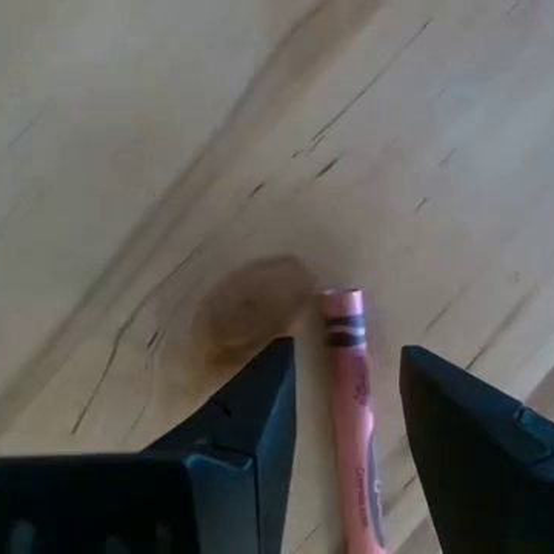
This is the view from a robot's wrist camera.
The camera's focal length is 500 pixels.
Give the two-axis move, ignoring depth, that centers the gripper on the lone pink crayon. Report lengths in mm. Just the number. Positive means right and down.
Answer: (-1, 15)
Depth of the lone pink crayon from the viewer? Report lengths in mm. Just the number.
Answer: 114
